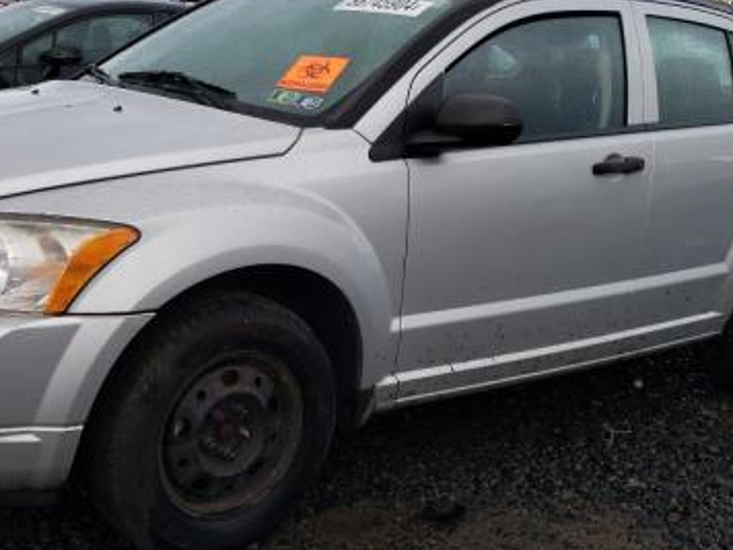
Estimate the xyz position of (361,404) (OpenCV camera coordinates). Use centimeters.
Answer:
(-2, 41, 341)

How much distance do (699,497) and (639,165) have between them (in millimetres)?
1224

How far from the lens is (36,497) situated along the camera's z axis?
2721 mm

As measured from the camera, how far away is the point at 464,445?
4219 millimetres

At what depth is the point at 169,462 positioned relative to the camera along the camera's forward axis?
297 cm

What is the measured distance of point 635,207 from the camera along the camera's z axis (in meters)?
4.08

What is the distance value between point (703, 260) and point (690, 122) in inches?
22.1

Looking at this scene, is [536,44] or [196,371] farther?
[536,44]

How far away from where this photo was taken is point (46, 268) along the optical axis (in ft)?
8.65

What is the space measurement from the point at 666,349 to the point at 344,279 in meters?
1.89

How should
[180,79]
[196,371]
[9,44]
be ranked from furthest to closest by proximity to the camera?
[9,44]
[180,79]
[196,371]

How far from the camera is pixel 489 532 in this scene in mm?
3543

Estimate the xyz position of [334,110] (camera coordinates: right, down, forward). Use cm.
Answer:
(-10, -51, 334)

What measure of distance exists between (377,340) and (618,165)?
4.01 ft

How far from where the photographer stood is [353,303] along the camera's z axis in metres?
3.22

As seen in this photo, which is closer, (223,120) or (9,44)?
(223,120)

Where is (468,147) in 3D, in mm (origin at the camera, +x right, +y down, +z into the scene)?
(326, -413, 3516)

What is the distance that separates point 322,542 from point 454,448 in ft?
3.27

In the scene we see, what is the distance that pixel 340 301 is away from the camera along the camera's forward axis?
322 cm

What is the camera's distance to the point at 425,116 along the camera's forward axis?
11.2 feet

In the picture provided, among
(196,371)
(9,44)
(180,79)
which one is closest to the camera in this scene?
(196,371)

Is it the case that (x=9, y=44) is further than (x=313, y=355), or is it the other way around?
(x=9, y=44)

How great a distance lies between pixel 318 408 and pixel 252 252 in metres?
0.57
